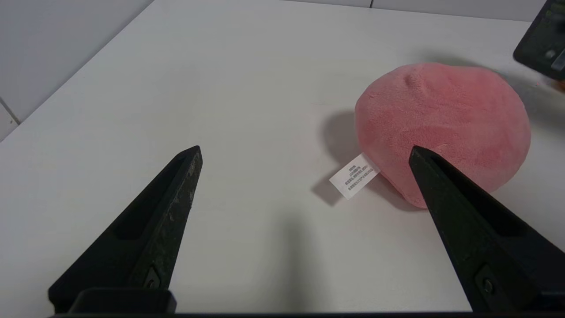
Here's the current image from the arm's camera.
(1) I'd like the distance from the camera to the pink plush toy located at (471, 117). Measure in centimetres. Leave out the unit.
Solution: 18.6
